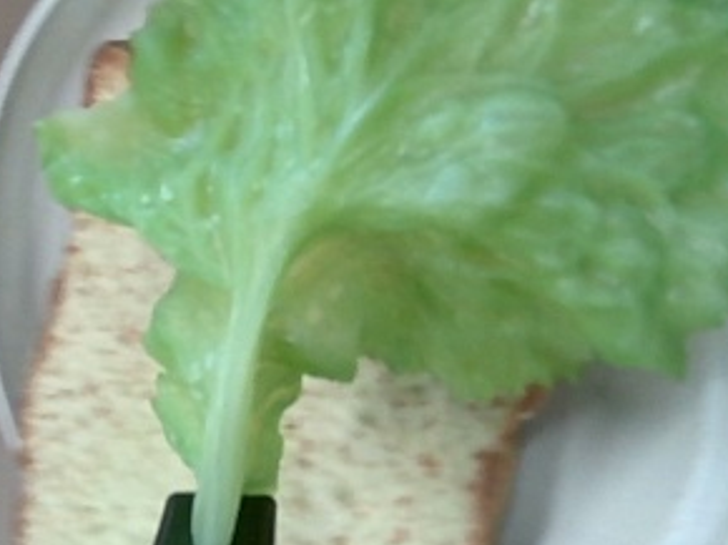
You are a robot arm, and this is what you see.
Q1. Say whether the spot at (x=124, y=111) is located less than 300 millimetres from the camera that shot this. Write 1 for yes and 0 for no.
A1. 1

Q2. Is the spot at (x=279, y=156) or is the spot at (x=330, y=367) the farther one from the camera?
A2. The farther one is the spot at (x=330, y=367).

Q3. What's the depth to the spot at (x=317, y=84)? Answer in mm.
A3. The spot at (x=317, y=84) sits about 131 millimetres away.

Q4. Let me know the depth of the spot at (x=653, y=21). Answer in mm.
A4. Approximately 135 millimetres.

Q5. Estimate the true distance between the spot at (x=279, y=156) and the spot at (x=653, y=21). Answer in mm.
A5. About 55 millimetres.

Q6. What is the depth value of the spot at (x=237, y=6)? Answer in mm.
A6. Roughly 133 millimetres.

